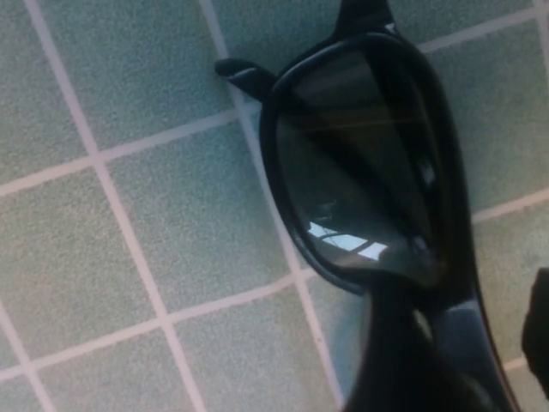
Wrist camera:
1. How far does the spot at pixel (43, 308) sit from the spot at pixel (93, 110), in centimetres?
5.5 centimeters.
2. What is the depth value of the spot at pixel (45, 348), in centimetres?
14.1 centimeters.
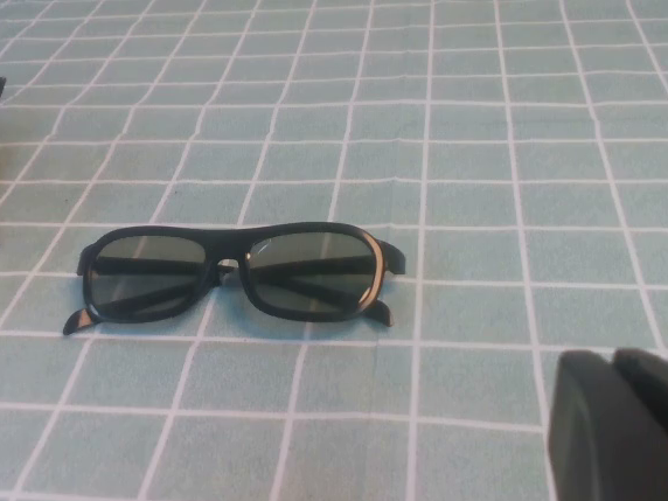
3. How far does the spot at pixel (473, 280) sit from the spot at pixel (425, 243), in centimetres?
3.4 centimeters.
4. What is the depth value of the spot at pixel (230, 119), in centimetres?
44.9 centimeters.
